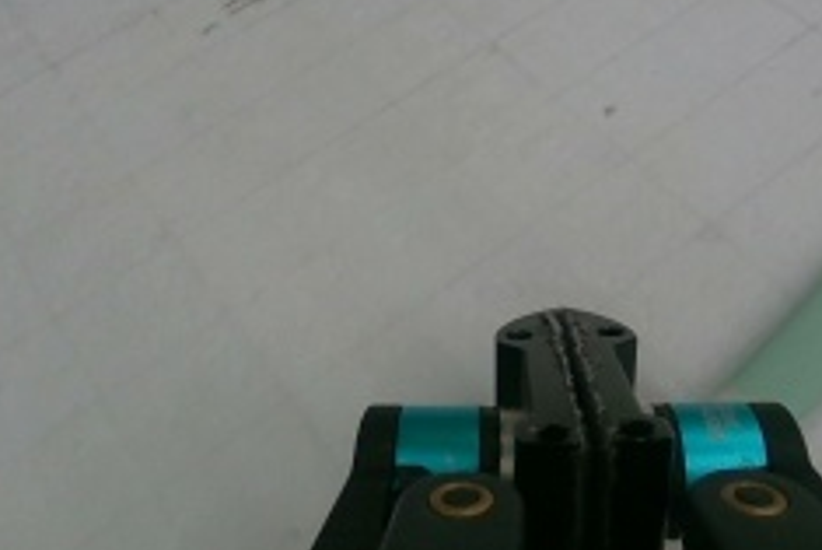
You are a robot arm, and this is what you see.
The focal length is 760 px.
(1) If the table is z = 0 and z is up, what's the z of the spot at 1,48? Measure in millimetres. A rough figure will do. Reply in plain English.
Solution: It's 0 millimeters up.
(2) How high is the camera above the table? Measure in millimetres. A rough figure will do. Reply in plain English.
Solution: It's 106 millimeters up.
